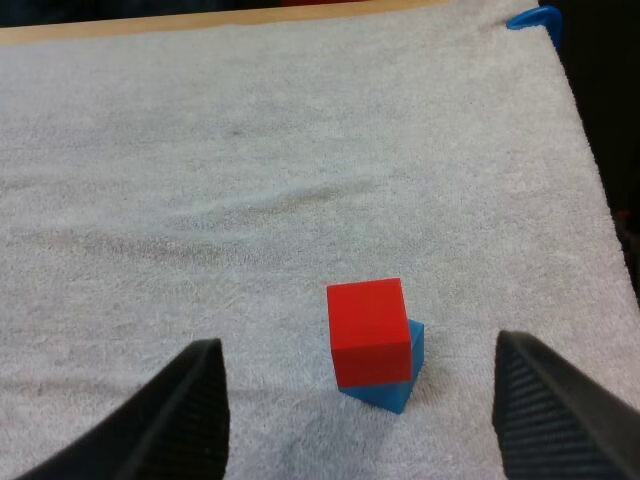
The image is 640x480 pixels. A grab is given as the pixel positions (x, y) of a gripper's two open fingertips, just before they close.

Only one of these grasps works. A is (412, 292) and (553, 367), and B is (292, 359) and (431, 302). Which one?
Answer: B

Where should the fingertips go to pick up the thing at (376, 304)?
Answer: [[303, 358], [432, 333]]

